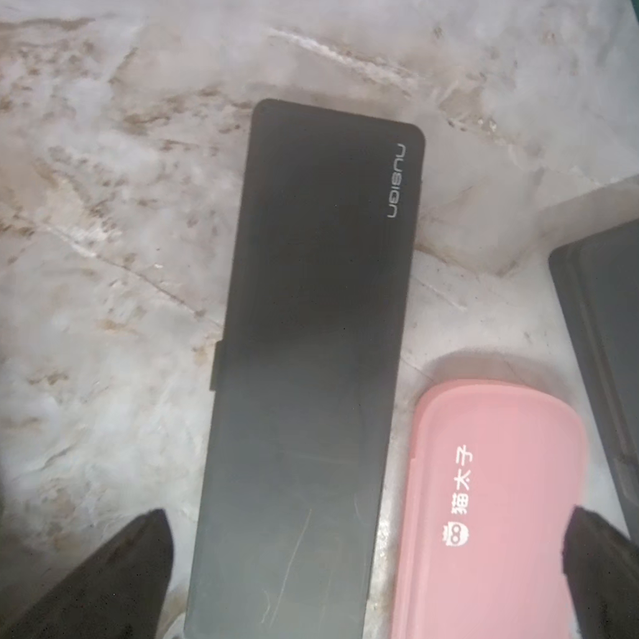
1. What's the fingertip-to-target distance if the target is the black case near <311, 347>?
7.8 centimeters
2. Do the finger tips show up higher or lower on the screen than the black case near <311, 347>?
lower
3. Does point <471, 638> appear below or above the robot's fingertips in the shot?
below
